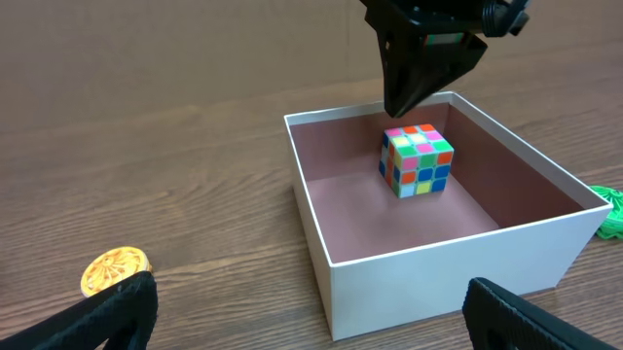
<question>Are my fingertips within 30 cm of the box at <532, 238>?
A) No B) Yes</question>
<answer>B</answer>
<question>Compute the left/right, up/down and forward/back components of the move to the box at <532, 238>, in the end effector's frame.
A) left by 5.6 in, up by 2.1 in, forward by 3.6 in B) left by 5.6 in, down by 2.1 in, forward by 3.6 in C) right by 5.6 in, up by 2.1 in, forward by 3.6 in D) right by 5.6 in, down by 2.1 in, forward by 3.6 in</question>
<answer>D</answer>
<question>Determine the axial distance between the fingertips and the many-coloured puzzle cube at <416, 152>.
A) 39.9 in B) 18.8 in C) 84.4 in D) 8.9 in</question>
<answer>D</answer>
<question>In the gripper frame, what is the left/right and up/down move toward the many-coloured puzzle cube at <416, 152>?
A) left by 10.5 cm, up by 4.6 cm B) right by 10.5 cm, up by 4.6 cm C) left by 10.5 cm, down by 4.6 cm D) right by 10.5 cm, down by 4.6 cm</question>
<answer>D</answer>
